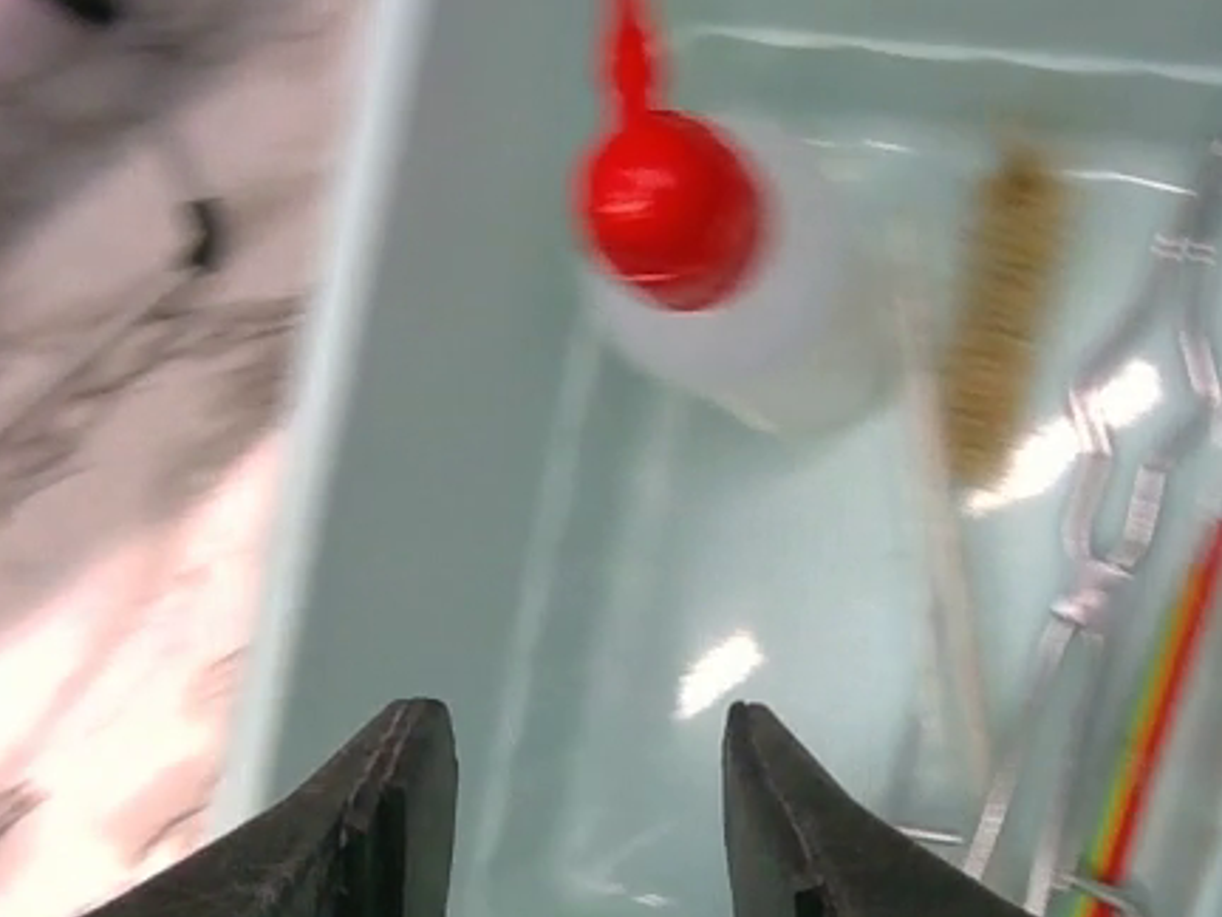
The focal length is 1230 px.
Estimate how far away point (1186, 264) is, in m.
0.32
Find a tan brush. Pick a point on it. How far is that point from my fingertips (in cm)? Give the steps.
Where the fingertips would meet: at (586, 727), depth ≈ 14.9 cm
Tan brush: at (1016, 202), depth ≈ 32.6 cm
Forward = object depth − fingertip depth = 32.6 − 14.9 = 17.7 cm
Right of the fingertips ≈ 10.9 cm
Down from the fingertips ≈ -11.7 cm
Distance = √(forward² + right² + down²) = √(17.7² + 10.9² + (-11.7)²) = 23.9 cm
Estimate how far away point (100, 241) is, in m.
0.43
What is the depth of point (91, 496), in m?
0.43
